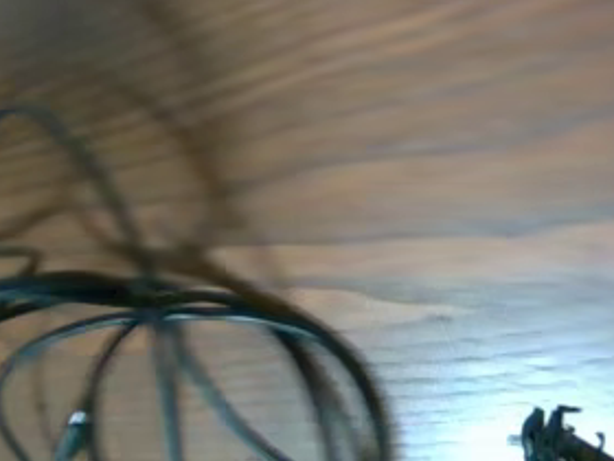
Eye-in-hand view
Q1. Distance of the surface at x=340, y=385 from the lens?
A1. around 242 mm

Q2. For this image, determine the depth of the surface at x=439, y=422.
A2. around 229 mm

Q3. Less than 300 mm from the camera: is that where the surface at x=446, y=222 is? True or false?
A3. true

Q4. How far does the camera sit from the surface at x=487, y=363?
A4. around 219 mm

Q5. From where this photo was taken, how far away is the surface at x=88, y=389?
A5. around 295 mm

Q6. Give the 3D distance separating the surface at x=88, y=389 and the surface at x=531, y=154.
A6. around 200 mm

Q7. Give me the direct distance from the surface at x=439, y=422 to the surface at x=428, y=306.
A7. around 38 mm

